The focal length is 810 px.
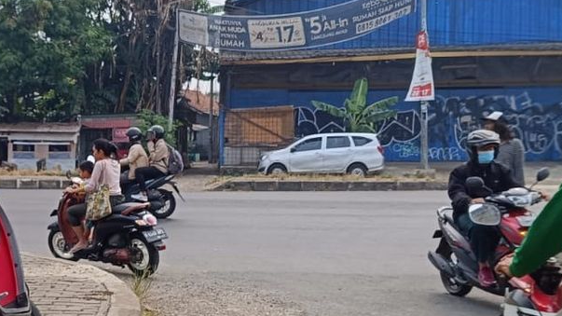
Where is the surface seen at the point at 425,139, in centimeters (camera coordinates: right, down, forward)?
(395, -49, 2335)

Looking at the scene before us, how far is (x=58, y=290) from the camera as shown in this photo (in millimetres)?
6121

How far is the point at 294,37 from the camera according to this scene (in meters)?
26.4

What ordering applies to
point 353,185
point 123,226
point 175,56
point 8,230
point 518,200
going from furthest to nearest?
point 175,56 > point 353,185 > point 123,226 > point 518,200 > point 8,230

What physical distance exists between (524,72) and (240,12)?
962 cm

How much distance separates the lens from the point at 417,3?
2745cm

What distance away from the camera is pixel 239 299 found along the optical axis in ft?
23.4

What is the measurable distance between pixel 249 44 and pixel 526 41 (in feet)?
31.0

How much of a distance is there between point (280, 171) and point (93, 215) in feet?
51.5

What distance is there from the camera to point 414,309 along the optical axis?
6952 mm

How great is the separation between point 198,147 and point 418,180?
41.7 ft

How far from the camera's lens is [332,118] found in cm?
2768

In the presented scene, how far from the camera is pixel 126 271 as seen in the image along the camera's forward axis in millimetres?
8353

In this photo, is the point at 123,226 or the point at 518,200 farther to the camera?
the point at 123,226

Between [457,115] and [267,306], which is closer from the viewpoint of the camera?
[267,306]

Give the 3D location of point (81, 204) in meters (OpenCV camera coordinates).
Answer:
(-2.10, 0.49, 8.42)

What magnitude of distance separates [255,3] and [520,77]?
30.0ft

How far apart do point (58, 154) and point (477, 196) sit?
21.3 meters

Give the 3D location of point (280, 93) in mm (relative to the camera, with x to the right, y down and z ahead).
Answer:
(-63, -2194, 28366)

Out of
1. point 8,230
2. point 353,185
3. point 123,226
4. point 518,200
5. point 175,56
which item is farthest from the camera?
point 175,56

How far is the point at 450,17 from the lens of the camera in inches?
1136

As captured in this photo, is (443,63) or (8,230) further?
(443,63)

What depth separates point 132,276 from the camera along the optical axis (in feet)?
26.5
